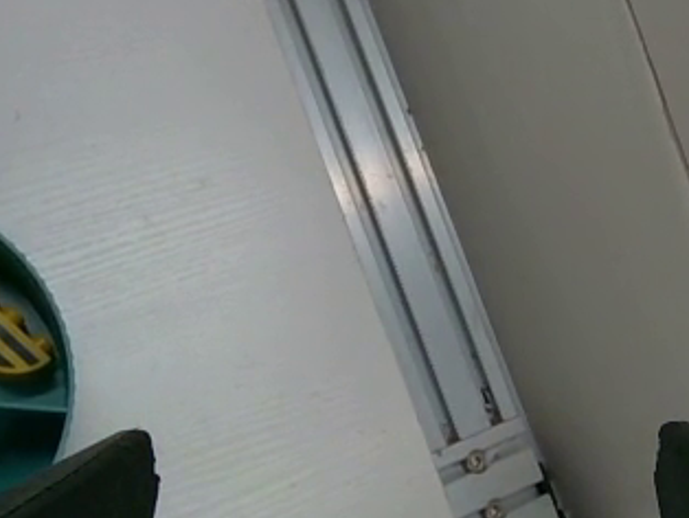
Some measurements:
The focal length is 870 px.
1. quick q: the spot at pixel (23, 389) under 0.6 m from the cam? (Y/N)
Y
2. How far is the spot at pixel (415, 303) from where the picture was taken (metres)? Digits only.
0.493
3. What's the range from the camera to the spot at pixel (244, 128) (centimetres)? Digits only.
46.9
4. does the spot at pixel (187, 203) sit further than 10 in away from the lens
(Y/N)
Y
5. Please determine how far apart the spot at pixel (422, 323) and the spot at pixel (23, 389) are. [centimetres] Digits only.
22.1
